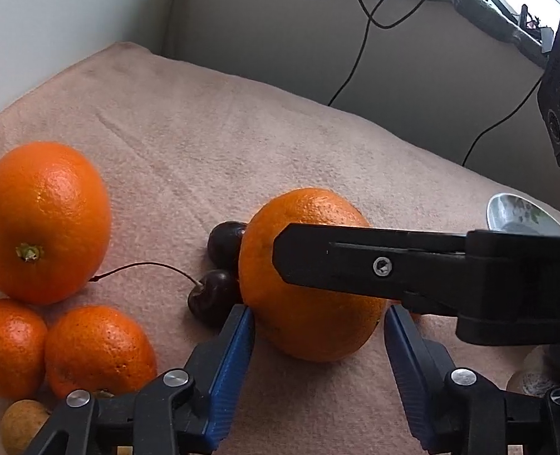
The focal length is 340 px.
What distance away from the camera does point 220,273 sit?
142 millimetres

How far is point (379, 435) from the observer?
0.408 ft

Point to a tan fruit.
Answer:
(24, 420)

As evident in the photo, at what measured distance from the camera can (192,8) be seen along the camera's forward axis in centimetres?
39.9

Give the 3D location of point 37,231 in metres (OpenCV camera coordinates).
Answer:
(-0.080, 0.002, 0.092)

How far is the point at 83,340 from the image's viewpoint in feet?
0.30

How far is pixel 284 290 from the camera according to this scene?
115mm

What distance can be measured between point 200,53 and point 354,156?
312 mm

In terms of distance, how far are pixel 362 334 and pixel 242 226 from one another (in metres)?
0.08

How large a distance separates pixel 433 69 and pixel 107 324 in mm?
478

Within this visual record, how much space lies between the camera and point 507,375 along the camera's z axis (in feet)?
0.53

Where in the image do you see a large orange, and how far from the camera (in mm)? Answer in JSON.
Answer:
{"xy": [310, 328], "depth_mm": 115}

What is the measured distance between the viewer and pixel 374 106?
45.6 centimetres

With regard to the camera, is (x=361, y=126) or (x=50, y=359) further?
(x=361, y=126)

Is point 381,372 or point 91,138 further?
point 91,138

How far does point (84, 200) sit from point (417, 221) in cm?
22.1

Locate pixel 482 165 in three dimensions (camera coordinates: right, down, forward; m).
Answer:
(0.333, -0.105, 0.490)

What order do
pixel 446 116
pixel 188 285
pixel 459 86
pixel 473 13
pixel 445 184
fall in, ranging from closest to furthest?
pixel 188 285 < pixel 445 184 < pixel 473 13 < pixel 459 86 < pixel 446 116

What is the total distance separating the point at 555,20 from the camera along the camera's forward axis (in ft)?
2.70
